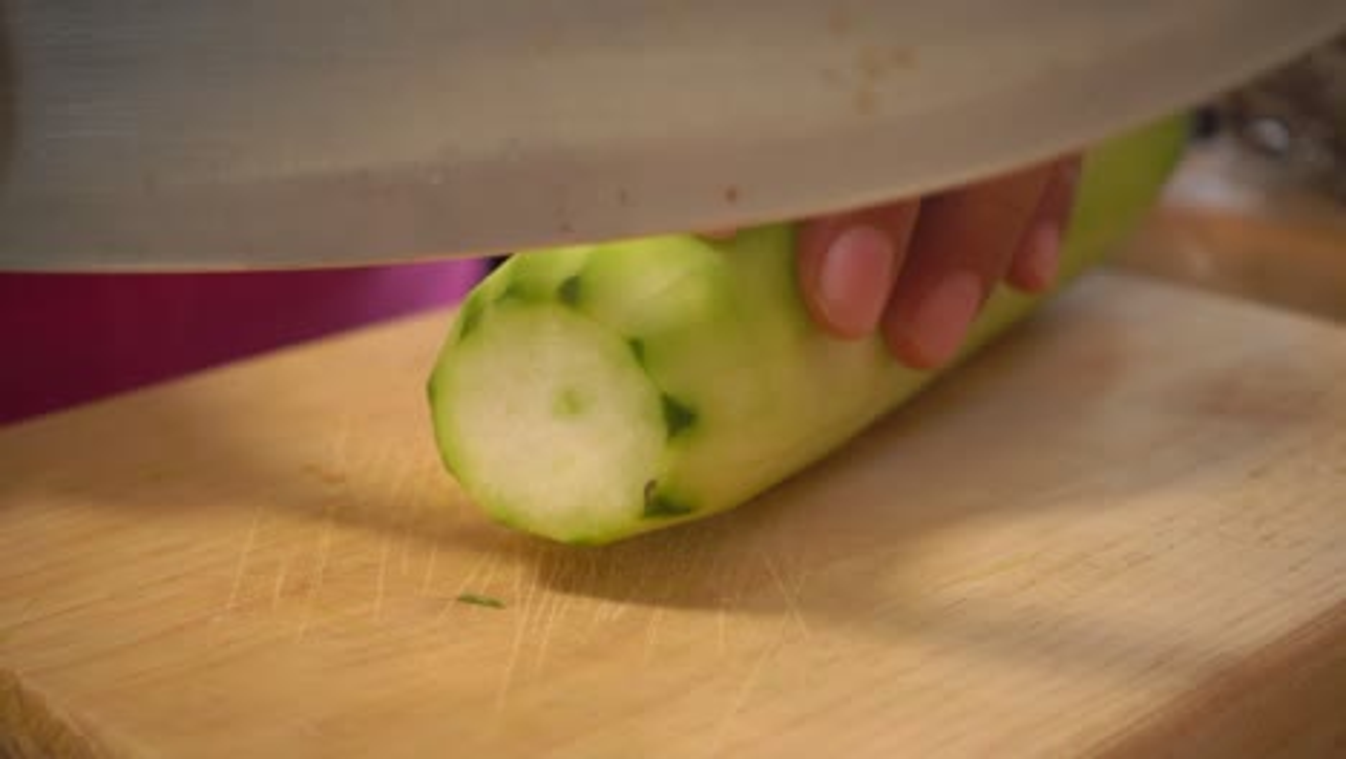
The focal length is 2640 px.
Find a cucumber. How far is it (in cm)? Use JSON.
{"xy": [694, 366], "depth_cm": 48.2}
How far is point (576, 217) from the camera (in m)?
0.42
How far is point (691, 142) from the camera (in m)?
0.41
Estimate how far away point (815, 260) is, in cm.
49.3
